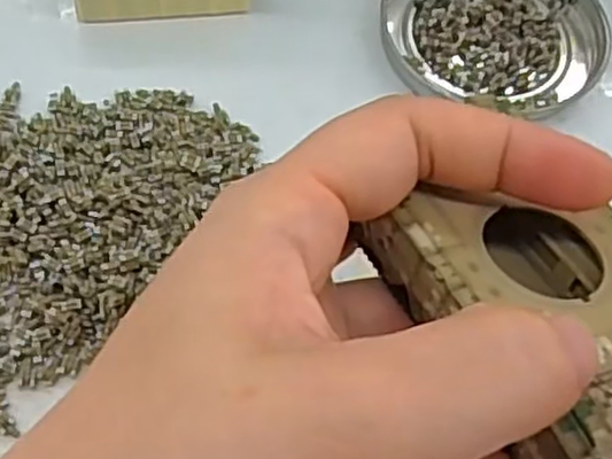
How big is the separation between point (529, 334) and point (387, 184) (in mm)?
47

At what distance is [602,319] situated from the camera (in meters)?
0.168

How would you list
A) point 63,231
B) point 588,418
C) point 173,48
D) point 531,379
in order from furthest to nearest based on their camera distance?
point 173,48, point 63,231, point 588,418, point 531,379

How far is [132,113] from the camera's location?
27.3 centimetres

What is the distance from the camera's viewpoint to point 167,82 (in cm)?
28.7

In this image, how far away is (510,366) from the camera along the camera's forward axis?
127mm

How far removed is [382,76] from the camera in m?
0.300

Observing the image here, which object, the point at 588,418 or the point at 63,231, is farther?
the point at 63,231

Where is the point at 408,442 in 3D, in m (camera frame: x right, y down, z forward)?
(0.014, 0.029, 0.119)

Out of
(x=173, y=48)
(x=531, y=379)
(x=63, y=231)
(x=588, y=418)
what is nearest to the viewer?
(x=531, y=379)

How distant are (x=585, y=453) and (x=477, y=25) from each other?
0.644 ft

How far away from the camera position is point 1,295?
24.1cm

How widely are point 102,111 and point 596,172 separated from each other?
0.165 meters

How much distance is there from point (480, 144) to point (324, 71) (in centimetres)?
14.0

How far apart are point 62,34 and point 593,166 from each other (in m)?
0.198

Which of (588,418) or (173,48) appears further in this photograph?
(173,48)

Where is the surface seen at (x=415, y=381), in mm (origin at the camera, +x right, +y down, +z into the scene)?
(15, 21, 122)

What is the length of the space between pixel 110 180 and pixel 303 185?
12.1 cm

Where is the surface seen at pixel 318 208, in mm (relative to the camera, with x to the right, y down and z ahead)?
(2, -4, 157)

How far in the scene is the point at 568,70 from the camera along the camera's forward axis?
30.6cm

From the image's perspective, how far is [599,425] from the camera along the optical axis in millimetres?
154

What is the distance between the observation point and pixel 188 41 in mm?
297
